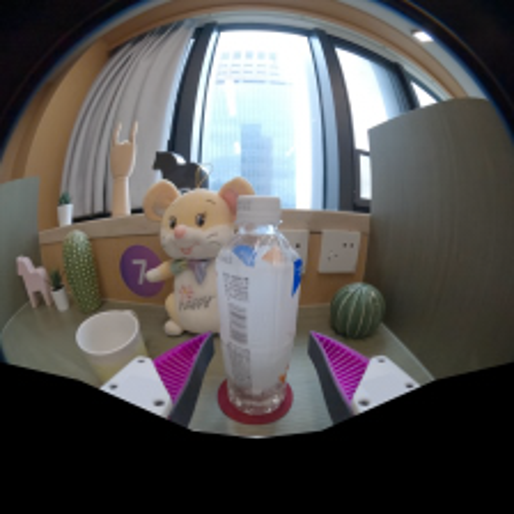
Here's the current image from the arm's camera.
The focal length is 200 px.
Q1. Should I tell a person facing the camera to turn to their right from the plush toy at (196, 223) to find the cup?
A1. yes

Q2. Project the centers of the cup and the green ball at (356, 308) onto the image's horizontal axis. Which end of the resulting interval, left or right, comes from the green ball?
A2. right

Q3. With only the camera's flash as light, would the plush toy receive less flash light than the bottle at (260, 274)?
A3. yes

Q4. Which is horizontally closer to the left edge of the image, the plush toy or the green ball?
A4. the plush toy

